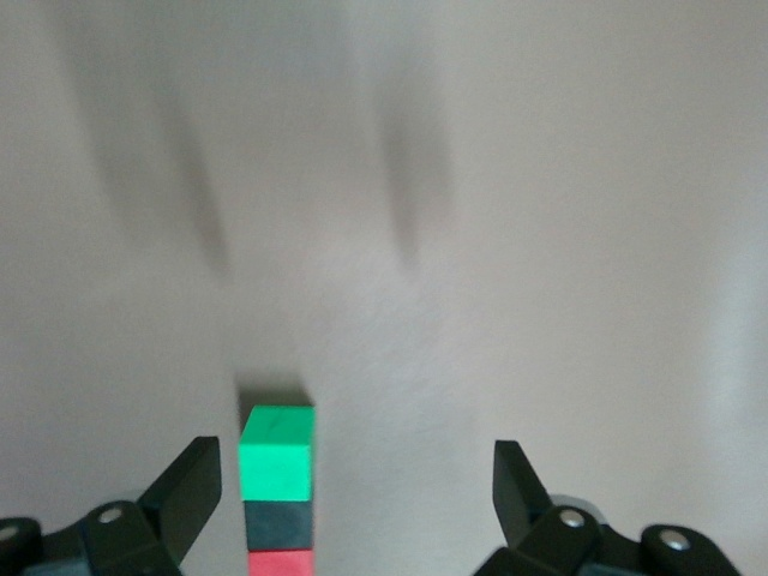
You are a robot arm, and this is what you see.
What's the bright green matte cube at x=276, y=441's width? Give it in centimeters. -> My estimate is 4 centimeters.
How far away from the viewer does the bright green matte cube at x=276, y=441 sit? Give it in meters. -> Its depth is about 0.23 meters.
